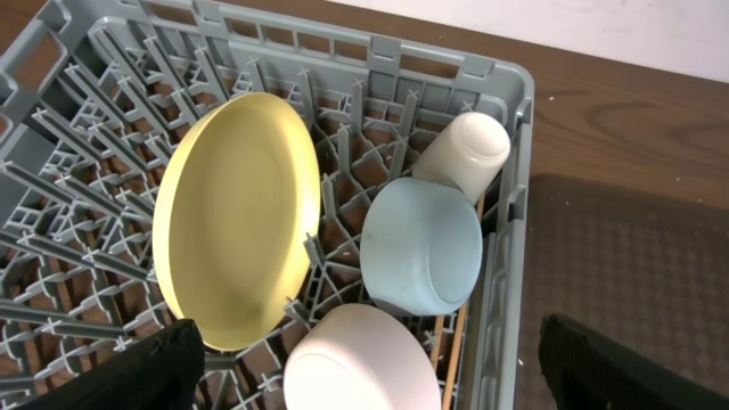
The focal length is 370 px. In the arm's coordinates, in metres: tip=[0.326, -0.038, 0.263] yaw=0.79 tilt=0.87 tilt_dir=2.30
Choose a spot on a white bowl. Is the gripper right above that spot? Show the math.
White bowl: pixel (359, 365)
Where the gripper would land: (347, 355)
Gap right in the image ≈ 0.008 m
Gap up in the image ≈ -0.006 m
Image right, in the arm's axes = (cos(yaw), sin(yaw)) = (cos(0.79), sin(0.79)) = (0.704, 0.710)
Image up, in the arm's axes = (-sin(yaw), cos(yaw)) = (-0.710, 0.704)
Move = gap right × image right + gap up × image up = 0.008 × (0.704, 0.710) + (-0.006) × (-0.710, 0.704) = (0.010, 0.001) m
New position = tip + move = (0.326, -0.038) + (0.010, 0.001) = (0.336, -0.037) m
Length of the move = √(0.010² + 0.001²) = 0.010 m
Lined up (within 0.02 m)? 0.010 < 0.02, so yes
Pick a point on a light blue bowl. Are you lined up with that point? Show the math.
Light blue bowl: pixel (422, 246)
Where the gripper would land: (347, 355)
Gap right in the image ≈ 0.050 m
Gap up in the image ≈ 0.070 m
Image right, in the arm's axes = (cos(yaw), sin(yaw)) = (cos(0.79), sin(0.79)) = (0.704, 0.710)
Image up, in the arm's axes = (-sin(yaw), cos(yaw)) = (-0.710, 0.704)
Move = gap right × image right + gap up × image up = 0.050 × (0.704, 0.710) + 0.070 × (-0.710, 0.704) = (-0.014, 0.085) m
New position = tip + move = (0.326, -0.038) + (-0.014, 0.085) = (0.312, 0.047) m
Length of the move = √((-0.014)² + 0.085²) = 0.086 m
Lined up (within 0.02 m)? 0.086 ≥ 0.02, so no
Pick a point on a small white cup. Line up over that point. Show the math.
Small white cup: pixel (467, 154)
Where the gripper would land: (347, 355)
Gap right in the image ≈ 0.099 m
Gap up in the image ≈ 0.160 m
Image right, in the arm's axes = (cos(yaw), sin(yaw)) = (cos(0.79), sin(0.79)) = (0.704, 0.710)
Image up, in the arm's axes = (-sin(yaw), cos(yaw)) = (-0.710, 0.704)
Move = gap right × image right + gap up × image up = 0.099 × (0.704, 0.710) + 0.160 × (-0.710, 0.704) = (-0.044, 0.183) m
New position = tip + move = (0.326, -0.038) + (-0.044, 0.183) = (0.282, 0.145) m
Length of the move = √((-0.044)² + 0.183²) = 0.188 m
Lined up before the move (within 0.02 m)? 0.188 ≥ 0.02, so no
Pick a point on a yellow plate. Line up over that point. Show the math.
Yellow plate: pixel (234, 216)
Where the gripper would land: (347, 355)
Gap right in the image ≈ -0.087 m
Gap up in the image ≈ 0.094 m
Image right, in the arm's axes = (cos(yaw), sin(yaw)) = (cos(0.79), sin(0.79)) = (0.704, 0.710)
Image up, in the arm's axes = (-sin(yaw), cos(yaw)) = (-0.710, 0.704)
Move = gap right × image right + gap up × image up = -0.087 × (0.704, 0.710) + 0.094 × (-0.710, 0.704) = (-0.128, 0.004) m
New position = tip + move = (0.326, -0.038) + (-0.128, 0.004) = (0.198, -0.034) m
Length of the move = √((-0.128)² + 0.004²) = 0.128 m
Lined up before the move (within 0.02 m)? 0.128 ≥ 0.02, so no
